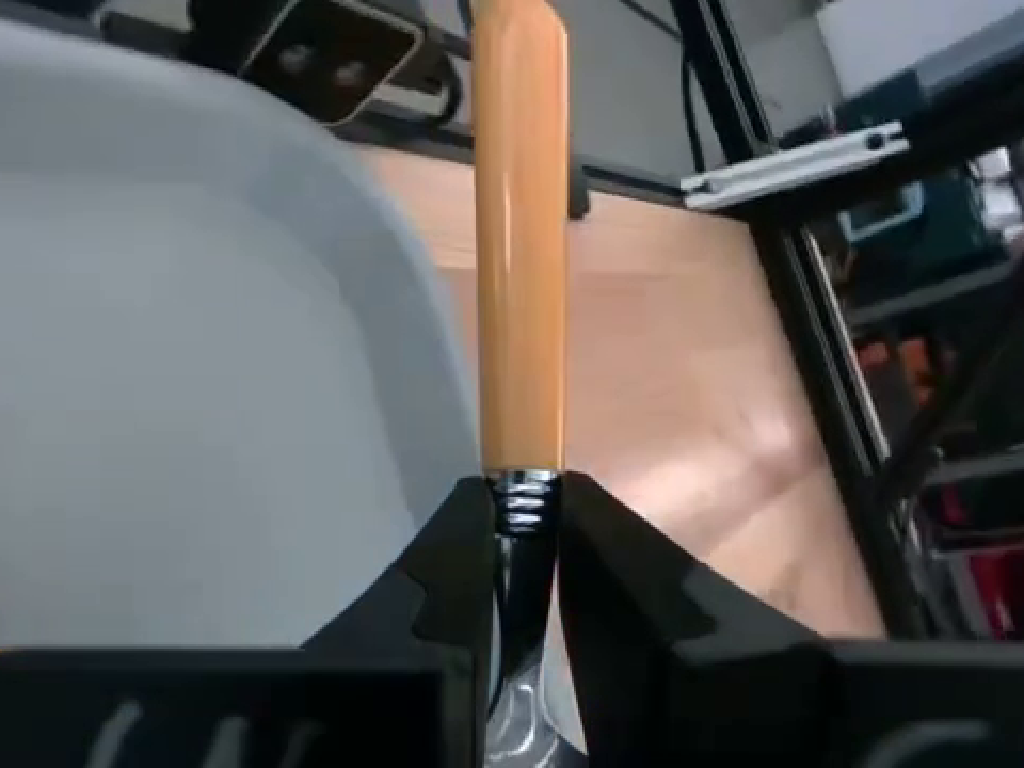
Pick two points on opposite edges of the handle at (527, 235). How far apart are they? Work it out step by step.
True span: about 1.2 cm
Endpoints: (478, 235), (564, 235)
Apparent span = 564 - 478 = 86 px
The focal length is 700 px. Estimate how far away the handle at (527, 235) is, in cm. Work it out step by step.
Distance = focal length * true span / apparent span = 700 * 1.2 / 86 = 9.8 cm
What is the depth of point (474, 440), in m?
0.196
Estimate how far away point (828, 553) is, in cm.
43.3
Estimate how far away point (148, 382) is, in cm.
15.6
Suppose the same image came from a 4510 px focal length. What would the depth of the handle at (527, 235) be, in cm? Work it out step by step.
Distance = focal length * true span / apparent span = 4510 * 1.2 / 86 = 62.9 cm
